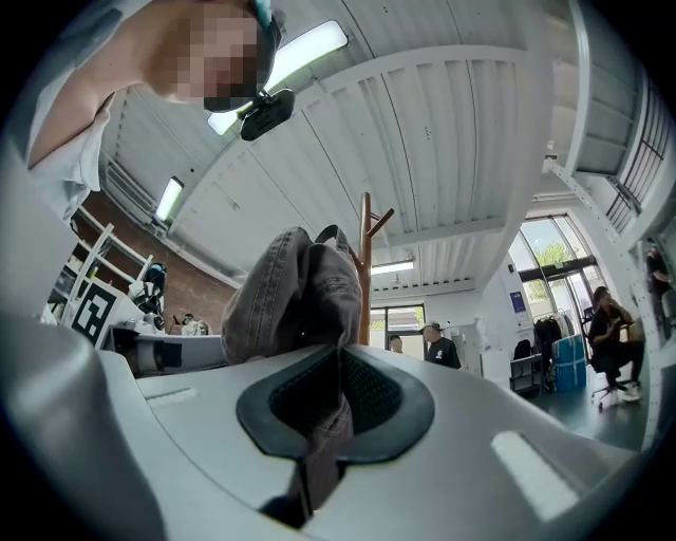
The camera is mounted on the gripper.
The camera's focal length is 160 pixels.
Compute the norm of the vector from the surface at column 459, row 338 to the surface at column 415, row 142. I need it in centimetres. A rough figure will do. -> approximately 329 cm
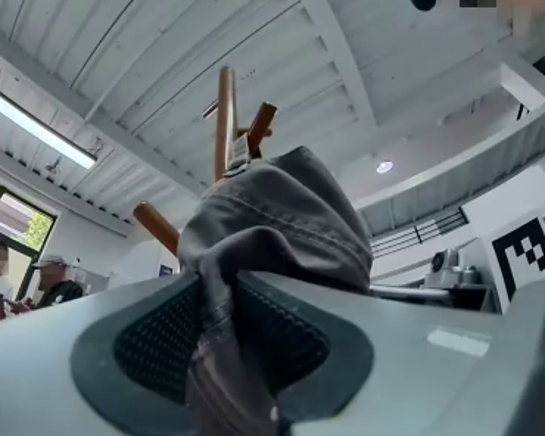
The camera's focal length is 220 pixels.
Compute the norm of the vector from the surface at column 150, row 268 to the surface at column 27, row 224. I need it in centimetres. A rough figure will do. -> approximately 235 cm
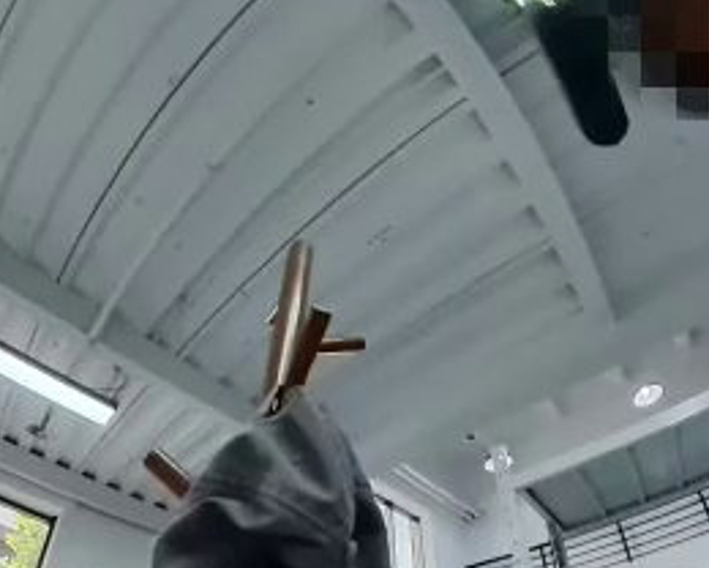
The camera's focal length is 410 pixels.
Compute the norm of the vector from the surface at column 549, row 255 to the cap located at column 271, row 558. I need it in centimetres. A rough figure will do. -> approximately 204 cm
